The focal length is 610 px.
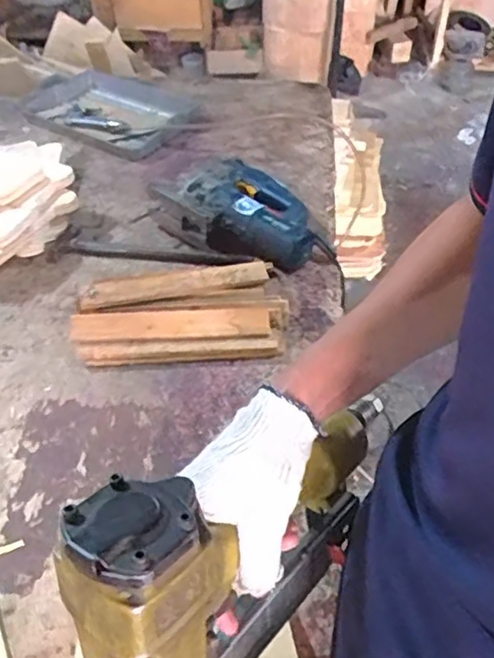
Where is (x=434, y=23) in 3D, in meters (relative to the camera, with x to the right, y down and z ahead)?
(0.751, -1.223, 2.392)

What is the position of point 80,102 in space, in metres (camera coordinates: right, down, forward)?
(-0.320, -0.437, 1.164)

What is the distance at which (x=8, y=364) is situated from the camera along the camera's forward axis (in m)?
0.781

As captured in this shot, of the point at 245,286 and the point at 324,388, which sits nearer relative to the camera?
the point at 324,388

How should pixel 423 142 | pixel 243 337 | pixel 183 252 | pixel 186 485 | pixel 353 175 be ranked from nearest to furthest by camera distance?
pixel 186 485 < pixel 243 337 < pixel 183 252 < pixel 353 175 < pixel 423 142

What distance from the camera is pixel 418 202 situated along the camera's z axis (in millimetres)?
2124

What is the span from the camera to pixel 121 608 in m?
0.294

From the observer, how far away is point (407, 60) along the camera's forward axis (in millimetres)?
2398

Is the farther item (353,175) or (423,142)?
(423,142)

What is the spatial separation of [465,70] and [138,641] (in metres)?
2.614

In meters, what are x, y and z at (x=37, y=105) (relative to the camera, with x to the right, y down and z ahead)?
(-0.402, -0.428, 1.159)

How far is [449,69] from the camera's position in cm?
244.0

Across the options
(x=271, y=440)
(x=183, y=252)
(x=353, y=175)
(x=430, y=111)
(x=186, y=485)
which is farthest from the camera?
(x=430, y=111)

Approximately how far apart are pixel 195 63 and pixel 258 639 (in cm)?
229.1

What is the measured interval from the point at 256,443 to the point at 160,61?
2.128 metres

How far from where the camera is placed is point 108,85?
4.018 feet

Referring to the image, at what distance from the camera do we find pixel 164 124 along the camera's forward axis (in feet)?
3.581

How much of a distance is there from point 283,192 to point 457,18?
6.310ft

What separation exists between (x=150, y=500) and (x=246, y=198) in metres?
0.635

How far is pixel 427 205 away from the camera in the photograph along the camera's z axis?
6.948ft

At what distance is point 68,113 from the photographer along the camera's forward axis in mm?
1143

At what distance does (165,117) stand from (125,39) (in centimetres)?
110.8

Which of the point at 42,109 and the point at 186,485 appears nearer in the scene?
the point at 186,485
